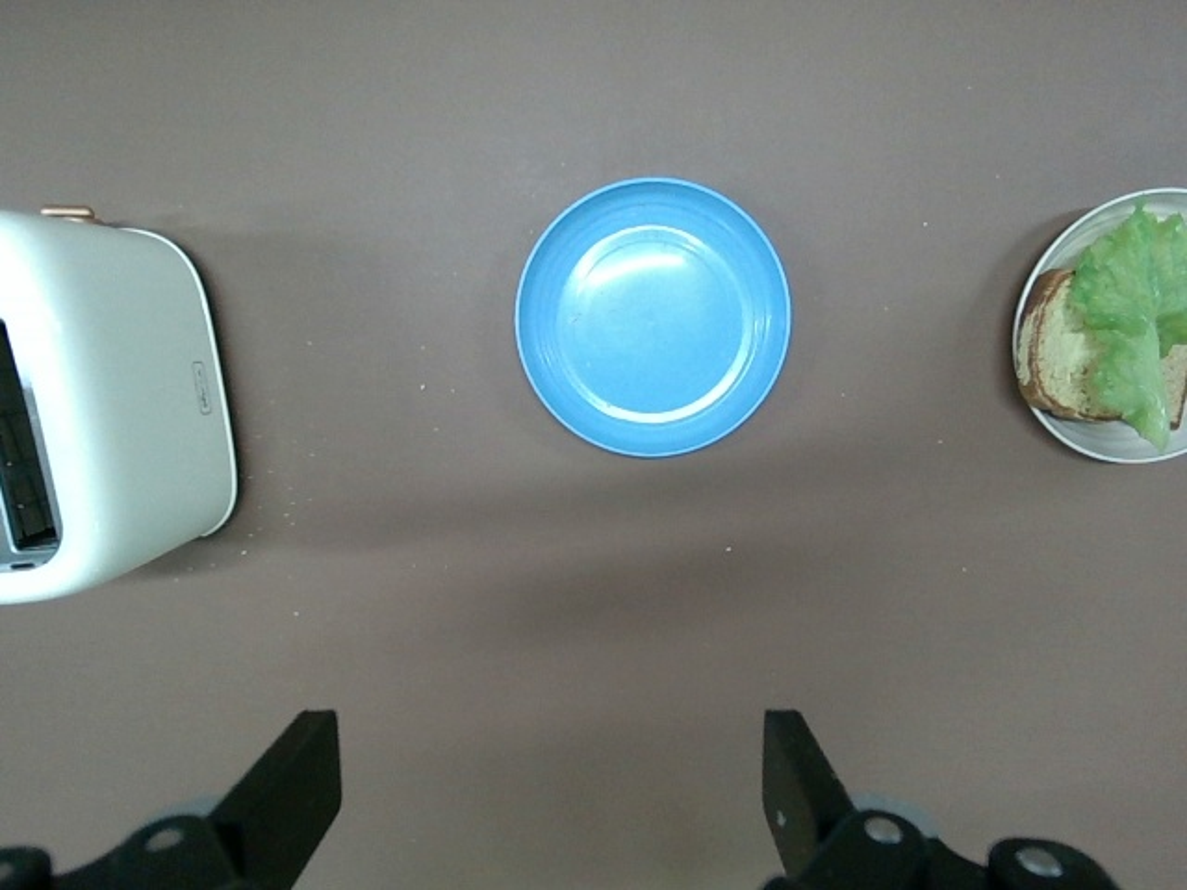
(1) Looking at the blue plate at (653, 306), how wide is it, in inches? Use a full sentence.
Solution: The blue plate at (653, 306) is approximately 7.8 inches in width.
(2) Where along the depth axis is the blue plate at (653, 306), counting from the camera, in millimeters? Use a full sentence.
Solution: The depth of the blue plate at (653, 306) is 532 millimeters.
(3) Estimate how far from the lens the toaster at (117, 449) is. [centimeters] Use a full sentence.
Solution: The depth of the toaster at (117, 449) is 41.4 centimeters.
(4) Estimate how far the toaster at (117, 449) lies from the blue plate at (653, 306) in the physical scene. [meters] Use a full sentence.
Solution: The Euclidean distance from the blue plate at (653, 306) to the toaster at (117, 449) measures 0.357 meters.
